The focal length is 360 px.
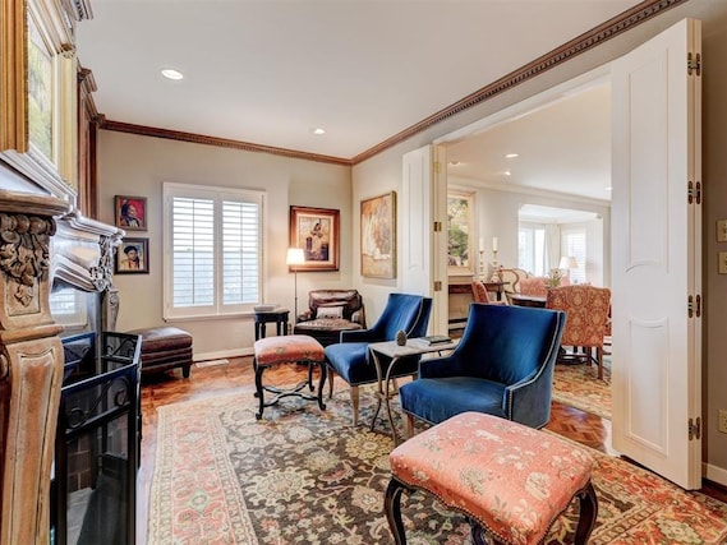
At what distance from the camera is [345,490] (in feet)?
6.29

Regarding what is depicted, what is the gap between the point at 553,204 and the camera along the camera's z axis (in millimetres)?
7725

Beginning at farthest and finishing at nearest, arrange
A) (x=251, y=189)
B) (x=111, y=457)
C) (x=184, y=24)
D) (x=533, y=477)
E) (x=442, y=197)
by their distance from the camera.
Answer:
1. (x=251, y=189)
2. (x=442, y=197)
3. (x=184, y=24)
4. (x=111, y=457)
5. (x=533, y=477)

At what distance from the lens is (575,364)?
4.32 metres

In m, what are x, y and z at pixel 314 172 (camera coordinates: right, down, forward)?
(-0.70, -1.46, 5.34)

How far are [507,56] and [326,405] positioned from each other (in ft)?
10.4

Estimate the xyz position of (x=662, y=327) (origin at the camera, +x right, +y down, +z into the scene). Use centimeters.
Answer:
(167, 31, 195)

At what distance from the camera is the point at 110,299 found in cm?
290

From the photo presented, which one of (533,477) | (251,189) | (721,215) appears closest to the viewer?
(533,477)

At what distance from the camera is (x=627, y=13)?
2169mm

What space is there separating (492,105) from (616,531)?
3126mm

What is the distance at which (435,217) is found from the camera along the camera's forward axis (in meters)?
3.76

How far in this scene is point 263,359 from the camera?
2.87 m

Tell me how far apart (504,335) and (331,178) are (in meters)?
3.92

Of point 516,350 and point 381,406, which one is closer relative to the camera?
point 516,350

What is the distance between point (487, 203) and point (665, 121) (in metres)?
5.03

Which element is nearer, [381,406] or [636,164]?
[636,164]

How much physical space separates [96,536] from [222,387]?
2272mm

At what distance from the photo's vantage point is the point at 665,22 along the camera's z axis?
2050 mm

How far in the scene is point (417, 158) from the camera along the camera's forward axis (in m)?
3.92

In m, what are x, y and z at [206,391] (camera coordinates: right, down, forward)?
(-1.52, 1.15, 3.57)

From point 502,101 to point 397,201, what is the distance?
1696 mm

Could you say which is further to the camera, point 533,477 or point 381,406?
point 381,406
